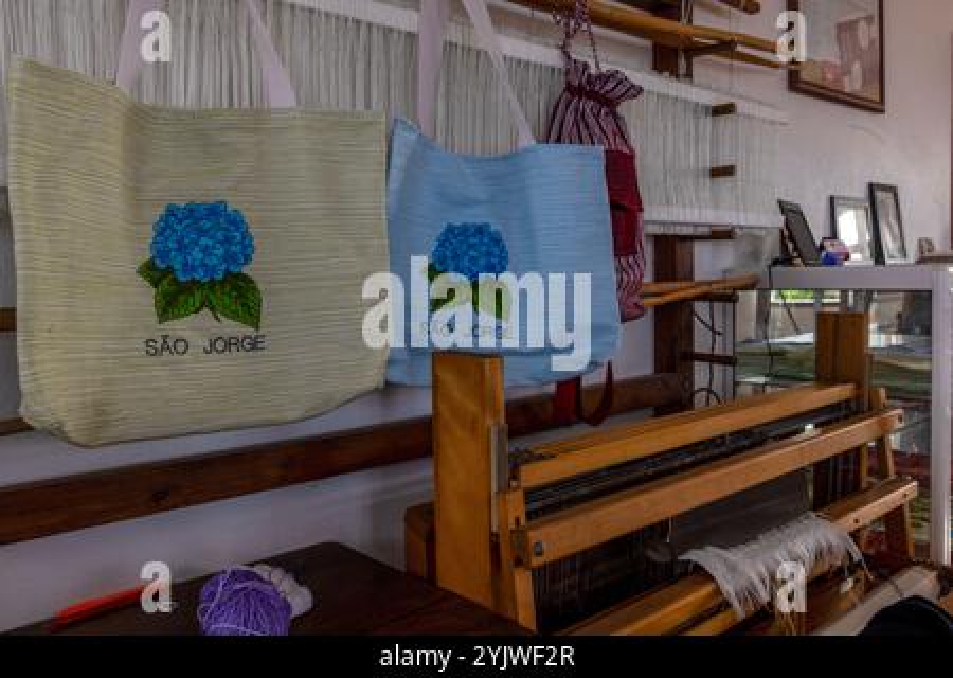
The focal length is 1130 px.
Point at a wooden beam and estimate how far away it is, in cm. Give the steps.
Position in the image: (689, 490)
Edges: (515, 549), (901, 414)
Span in pixels = √((901 − 515)² + (549 − 414)²) = 409 px
True span ≈ 55.7 cm
Depth = focal length × true span / span in pixels = 1130 × 55.7 / 409 = 153.9 cm
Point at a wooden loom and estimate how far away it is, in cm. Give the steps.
Position in the image: (534, 543)
Edges: (411, 526), (898, 424)
Span in pixels = √((898 − 411)² + (526 − 424)²) = 498 px
True span ≈ 65.5 cm
Depth = focal length × true span / span in pixels = 1130 × 65.5 / 498 = 148.6 cm
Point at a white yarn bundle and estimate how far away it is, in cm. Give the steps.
Position in the image: (774, 554)
Edges: (712, 577), (850, 537)
Span in pixels = √((850 − 712)² + (577 − 537)²) = 144 px
True span ≈ 21.2 cm
Depth = focal length × true span / span in pixels = 1130 × 21.2 / 144 = 166.4 cm
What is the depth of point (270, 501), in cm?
175.4
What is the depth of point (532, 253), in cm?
170.1
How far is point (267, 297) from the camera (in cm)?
146.3
